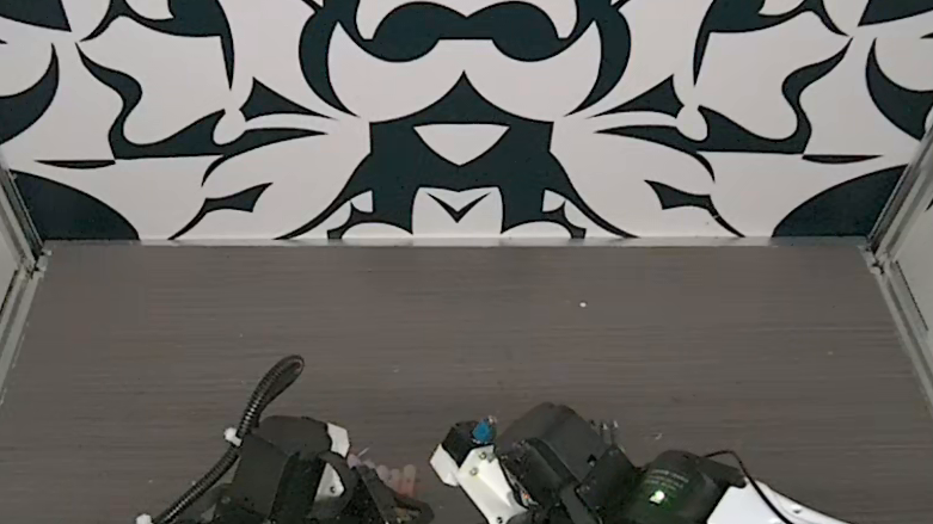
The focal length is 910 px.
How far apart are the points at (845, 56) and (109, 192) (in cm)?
93.9
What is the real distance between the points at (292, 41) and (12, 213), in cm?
45.7
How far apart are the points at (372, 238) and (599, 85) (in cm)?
36.3
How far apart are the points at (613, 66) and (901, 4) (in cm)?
32.2
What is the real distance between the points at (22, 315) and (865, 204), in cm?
114.5
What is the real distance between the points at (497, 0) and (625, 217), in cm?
37.3
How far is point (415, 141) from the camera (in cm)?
115.0
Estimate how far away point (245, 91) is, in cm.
110.0
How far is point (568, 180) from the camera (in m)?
1.215
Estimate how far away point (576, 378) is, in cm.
109.7
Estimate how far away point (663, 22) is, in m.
1.033
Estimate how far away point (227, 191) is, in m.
1.217
